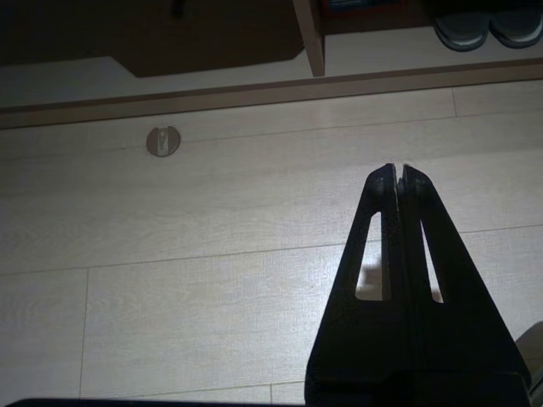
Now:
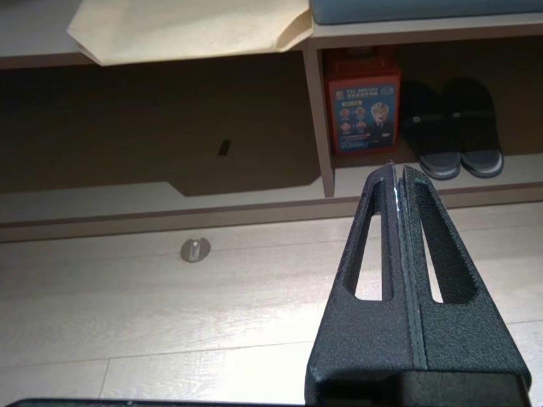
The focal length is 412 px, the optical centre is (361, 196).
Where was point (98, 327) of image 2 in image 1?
[68, 233]
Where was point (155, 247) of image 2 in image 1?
[115, 139]
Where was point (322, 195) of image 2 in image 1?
[310, 74]
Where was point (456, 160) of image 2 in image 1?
[483, 24]
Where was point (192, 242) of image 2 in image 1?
[158, 131]
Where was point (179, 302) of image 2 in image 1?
[153, 204]
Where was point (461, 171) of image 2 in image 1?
[488, 39]
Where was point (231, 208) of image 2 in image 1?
[198, 92]
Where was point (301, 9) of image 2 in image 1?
out of view
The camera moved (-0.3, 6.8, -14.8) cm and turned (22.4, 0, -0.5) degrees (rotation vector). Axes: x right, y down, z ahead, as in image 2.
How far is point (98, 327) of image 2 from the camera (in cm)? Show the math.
In image 1: (68, 233)
Lens distortion: small
With the camera's turn undone = (68, 233) rotated by (-22.4, 0, 0.5) degrees = (31, 408)
Shift in y = 408 - 327 = 81 px
Pixels from centre = 408 - 196 = 212 px
Depth = (focal length × move down - pixels from centre × move ahead) / shift = (412 × 6.8 - 212 × (-14.8)) / 81 = (2801.6 - (-3137.6)) / 81 = 5939.2 / 81 = 73.3 cm
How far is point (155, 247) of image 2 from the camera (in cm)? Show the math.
In image 1: (115, 139)
Lens distortion: small
With the camera's turn undone = (115, 139) rotated by (-22.4, 0, 0.5) degrees = (109, 300)
Shift in y = 300 - 247 = 53 px
Pixels from centre = 300 - 196 = 104 px
Depth = (focal length × move down - pixels from centre × move ahead) / shift = (412 × 6.8 - 104 × (-14.8)) / 53 = (2801.6 - (-1539.2)) / 53 = 4340.8 / 53 = 81.9 cm
